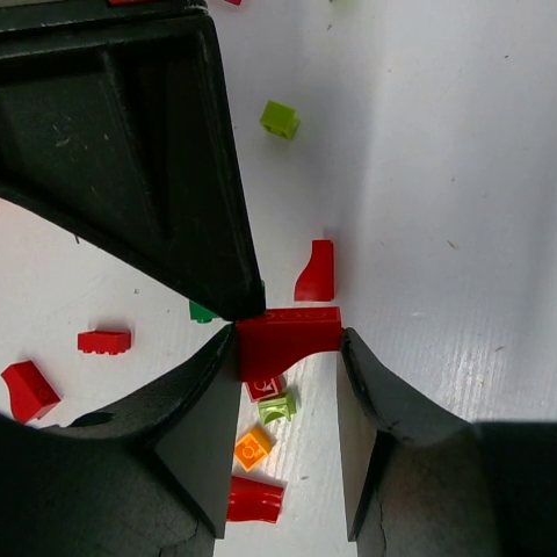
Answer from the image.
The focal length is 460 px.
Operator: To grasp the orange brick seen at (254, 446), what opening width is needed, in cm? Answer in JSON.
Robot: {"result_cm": 1.9}
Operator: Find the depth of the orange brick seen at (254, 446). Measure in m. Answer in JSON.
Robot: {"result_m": 0.246}
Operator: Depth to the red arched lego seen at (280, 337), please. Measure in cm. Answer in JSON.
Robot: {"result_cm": 13.7}
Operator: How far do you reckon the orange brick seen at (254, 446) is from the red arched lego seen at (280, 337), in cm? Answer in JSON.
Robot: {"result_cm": 13.2}
